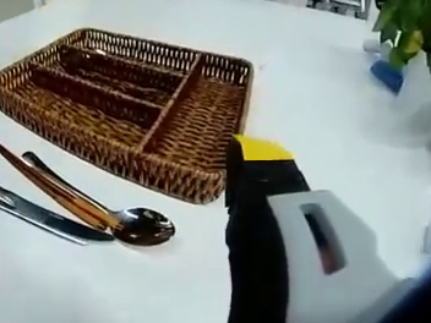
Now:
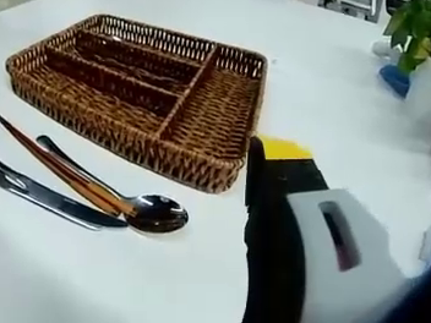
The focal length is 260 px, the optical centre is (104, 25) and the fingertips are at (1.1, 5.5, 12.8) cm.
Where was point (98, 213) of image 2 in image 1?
[85, 227]
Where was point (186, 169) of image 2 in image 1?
[172, 181]
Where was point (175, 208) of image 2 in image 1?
[161, 221]
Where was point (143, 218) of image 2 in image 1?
[130, 231]
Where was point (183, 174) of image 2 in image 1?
[168, 186]
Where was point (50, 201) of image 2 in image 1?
[37, 216]
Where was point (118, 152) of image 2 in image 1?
[103, 166]
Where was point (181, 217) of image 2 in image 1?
[167, 229]
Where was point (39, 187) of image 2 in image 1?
[26, 203]
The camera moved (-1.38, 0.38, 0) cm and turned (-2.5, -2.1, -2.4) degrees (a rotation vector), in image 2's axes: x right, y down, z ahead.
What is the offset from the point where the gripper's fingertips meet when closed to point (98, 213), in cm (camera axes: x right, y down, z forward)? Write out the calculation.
Same point in image 1: (85, 227)
Lens distortion: too large to triangulate
Estimated depth ≈ 20.1 cm
Right of the camera ≈ -0.5 cm
Down from the camera ≈ 18.1 cm
From the fingertips = (right, down, depth) - fingertips = (-0.5, 18.1, 20.1) - (1.1, 5.5, 12.8) = (-1.6, 12.6, 7.3) cm
Would closing now pinch that exact spot? no
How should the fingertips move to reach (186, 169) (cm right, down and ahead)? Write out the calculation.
Same point in image 1: (172, 181)
Lens distortion: too large to triangulate
Estimated depth ≈ 22.4 cm
Right of the camera ≈ 8.3 cm
Down from the camera ≈ 14.6 cm
From the fingertips = (right, down, depth) - fingertips = (8.3, 14.6, 22.4) - (1.1, 5.5, 12.8) = (7.2, 9.1, 9.6) cm
Would closing now pinch that exact spot? no
